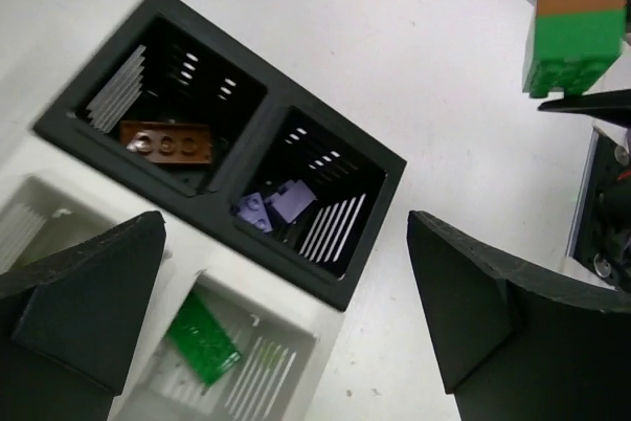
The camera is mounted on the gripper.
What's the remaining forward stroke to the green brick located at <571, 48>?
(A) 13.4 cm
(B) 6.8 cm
(B) 6.8 cm

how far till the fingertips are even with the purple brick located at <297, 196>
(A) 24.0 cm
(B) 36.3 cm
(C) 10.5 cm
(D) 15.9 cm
(C) 10.5 cm

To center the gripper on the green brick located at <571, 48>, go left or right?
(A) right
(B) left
(A) right

